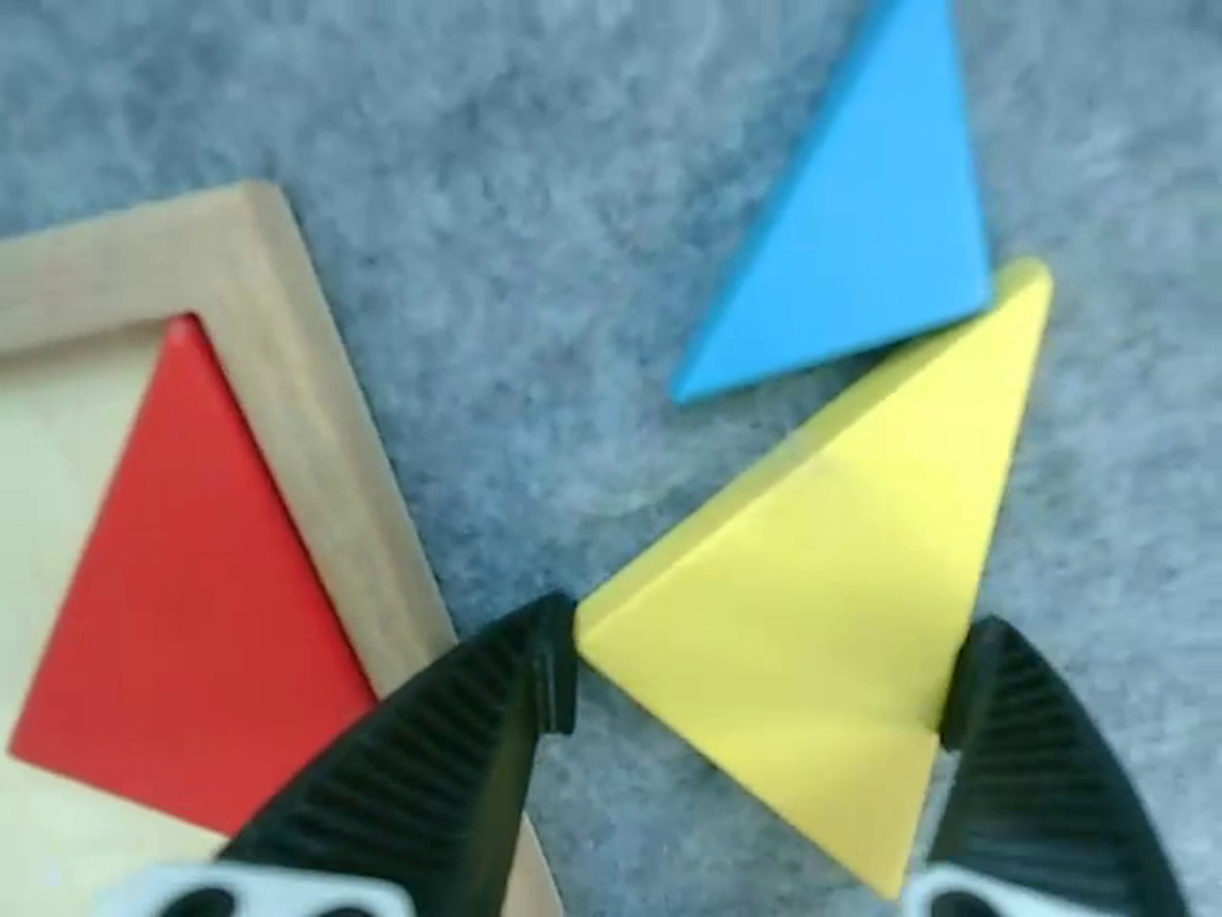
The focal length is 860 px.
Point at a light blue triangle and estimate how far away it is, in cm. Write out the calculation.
Pixel: (860, 211)
Edge pixels: (781, 184), (990, 295)
Size in the image = √((990 - 781)² + (295 - 184)²) = 237 px
True size ≈ 2.4 cm
Depth = focal length × true size / size in the image = 860 × 2.4 / 237 = 8.7 cm
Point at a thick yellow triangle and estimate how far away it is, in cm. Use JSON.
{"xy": [821, 631], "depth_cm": 10.5}
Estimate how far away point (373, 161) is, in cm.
8.9
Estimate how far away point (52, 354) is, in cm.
9.2
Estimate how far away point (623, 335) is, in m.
0.097
